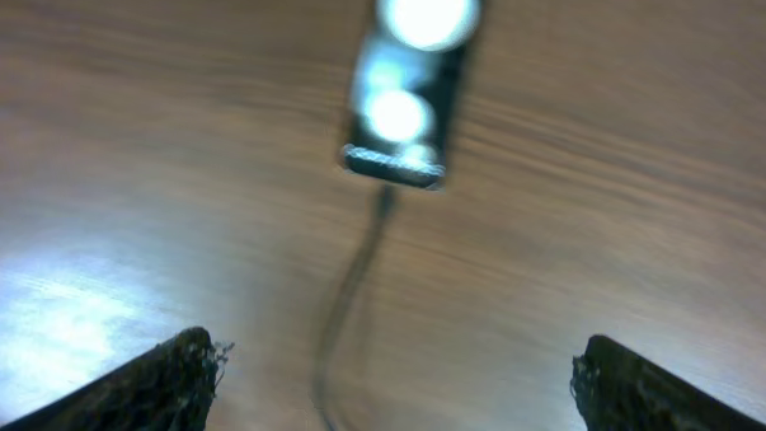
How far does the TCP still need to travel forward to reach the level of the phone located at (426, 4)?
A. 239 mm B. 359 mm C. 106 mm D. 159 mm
A.
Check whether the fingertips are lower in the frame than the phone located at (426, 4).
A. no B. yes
B.
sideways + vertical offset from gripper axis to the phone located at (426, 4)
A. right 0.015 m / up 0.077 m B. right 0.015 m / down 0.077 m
A.
